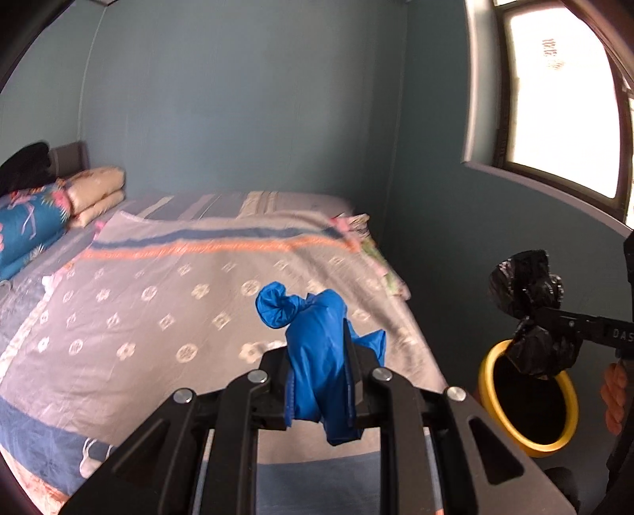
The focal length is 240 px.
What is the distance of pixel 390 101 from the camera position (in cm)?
133.3

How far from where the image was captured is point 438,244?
1.043 meters

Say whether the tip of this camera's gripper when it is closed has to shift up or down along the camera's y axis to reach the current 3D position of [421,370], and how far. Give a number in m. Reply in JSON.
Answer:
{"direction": "down", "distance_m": 0.155}

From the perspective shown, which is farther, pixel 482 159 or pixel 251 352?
pixel 482 159

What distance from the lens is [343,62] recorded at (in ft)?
3.879

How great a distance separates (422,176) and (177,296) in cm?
126.0

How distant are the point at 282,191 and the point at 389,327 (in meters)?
1.361

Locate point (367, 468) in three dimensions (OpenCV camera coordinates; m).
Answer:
(0.069, 0.275, 0.247)

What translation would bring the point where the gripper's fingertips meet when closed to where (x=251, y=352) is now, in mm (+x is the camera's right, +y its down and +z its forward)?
(-126, 126, 307)

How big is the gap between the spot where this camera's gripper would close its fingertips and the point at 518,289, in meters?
0.189

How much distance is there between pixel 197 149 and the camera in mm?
1414

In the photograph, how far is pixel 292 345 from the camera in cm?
9.5

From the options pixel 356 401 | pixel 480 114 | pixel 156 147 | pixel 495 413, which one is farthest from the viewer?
pixel 156 147

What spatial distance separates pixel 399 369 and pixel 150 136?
6.684ft

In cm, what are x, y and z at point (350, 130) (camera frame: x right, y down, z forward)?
(22.3, -93.6, 143.7)

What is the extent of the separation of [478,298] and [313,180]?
1.283m

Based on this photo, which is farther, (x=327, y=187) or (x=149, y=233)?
(x=327, y=187)

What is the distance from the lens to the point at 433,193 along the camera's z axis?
42.09 inches

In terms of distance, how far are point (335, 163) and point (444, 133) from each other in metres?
0.806

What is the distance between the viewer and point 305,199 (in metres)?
1.480

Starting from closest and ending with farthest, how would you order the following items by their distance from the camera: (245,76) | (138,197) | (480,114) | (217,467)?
1. (217,467)
2. (480,114)
3. (245,76)
4. (138,197)

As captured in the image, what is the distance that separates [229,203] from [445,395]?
145.8cm

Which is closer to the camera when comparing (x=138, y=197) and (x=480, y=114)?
(x=480, y=114)

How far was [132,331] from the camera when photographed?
16.52 inches

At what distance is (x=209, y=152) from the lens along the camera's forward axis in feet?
4.715

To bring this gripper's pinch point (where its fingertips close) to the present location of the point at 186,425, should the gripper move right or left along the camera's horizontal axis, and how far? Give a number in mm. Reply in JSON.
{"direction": "left", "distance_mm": 39}

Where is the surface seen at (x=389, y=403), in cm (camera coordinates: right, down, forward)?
(2.3, 4.3, 6.6)
